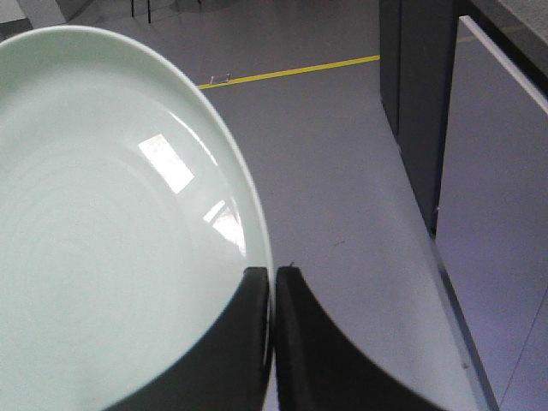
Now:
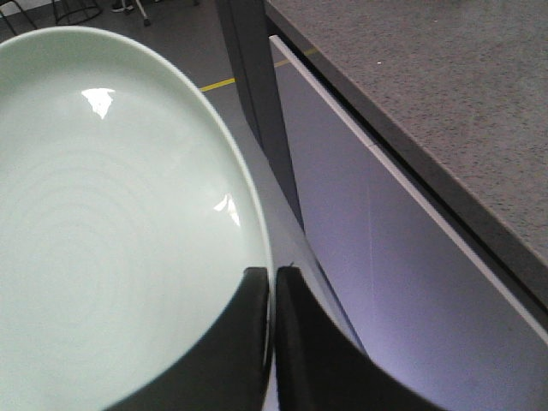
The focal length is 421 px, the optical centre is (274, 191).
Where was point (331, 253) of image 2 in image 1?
[475, 272]
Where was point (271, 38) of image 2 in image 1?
[461, 18]
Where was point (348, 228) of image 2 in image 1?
[521, 254]
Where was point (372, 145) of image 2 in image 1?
out of view
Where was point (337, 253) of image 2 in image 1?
[486, 275]
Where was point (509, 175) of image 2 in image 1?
out of view
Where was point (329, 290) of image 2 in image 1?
[450, 305]
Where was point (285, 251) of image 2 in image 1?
[405, 250]
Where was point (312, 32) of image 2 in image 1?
[538, 19]
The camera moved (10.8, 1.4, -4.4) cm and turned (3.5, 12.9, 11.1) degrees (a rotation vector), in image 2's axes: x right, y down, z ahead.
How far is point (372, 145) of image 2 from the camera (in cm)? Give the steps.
In image 1: out of view, so can't triangulate
Depth ≈ 54.8 cm
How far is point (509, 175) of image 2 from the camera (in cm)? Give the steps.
In image 1: out of view, so can't triangulate
Depth ≈ 37.5 cm
